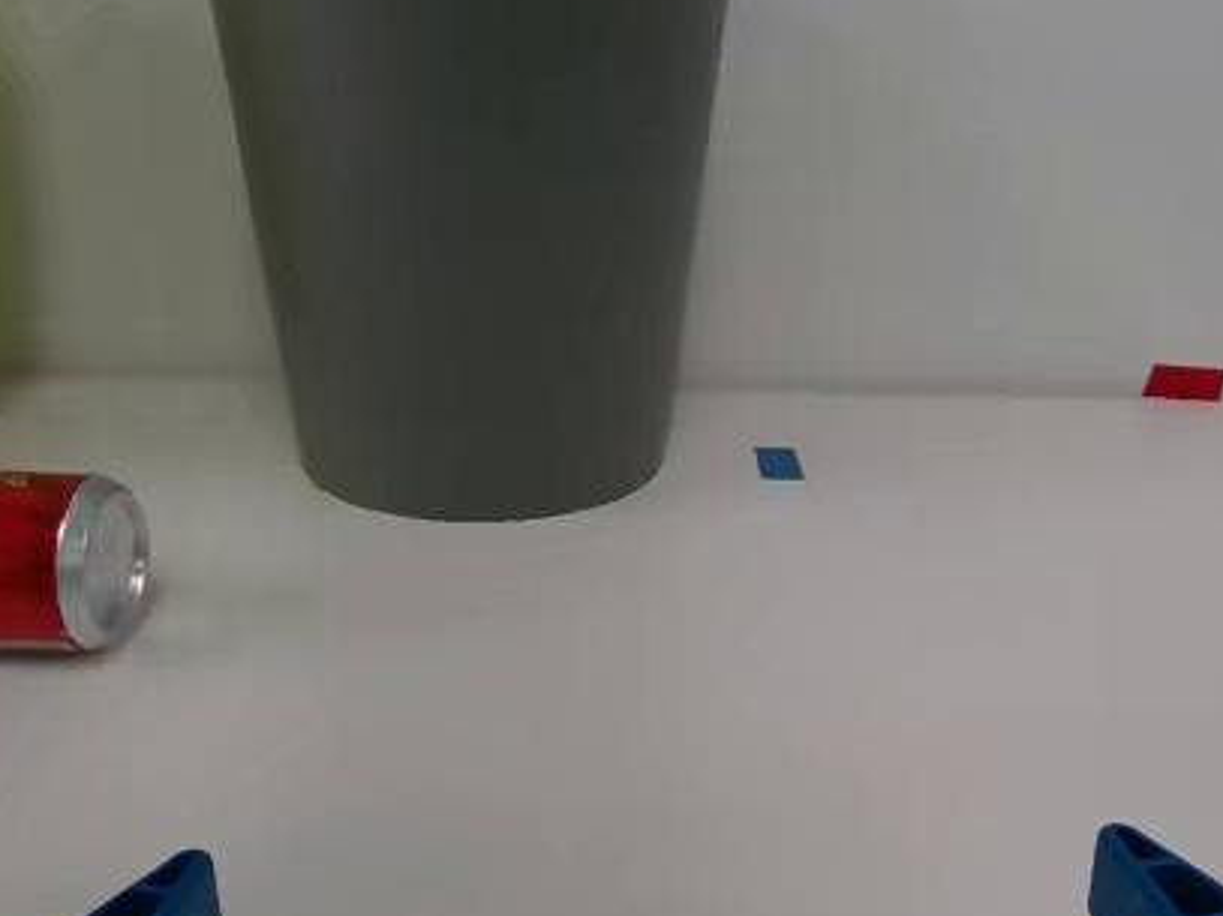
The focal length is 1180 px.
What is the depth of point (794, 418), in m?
0.58
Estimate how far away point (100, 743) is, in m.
0.32
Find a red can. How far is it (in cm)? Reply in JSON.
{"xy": [1, 560], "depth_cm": 32.3}
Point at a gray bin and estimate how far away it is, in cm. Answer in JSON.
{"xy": [473, 151], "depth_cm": 38.8}
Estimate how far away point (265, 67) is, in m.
0.39
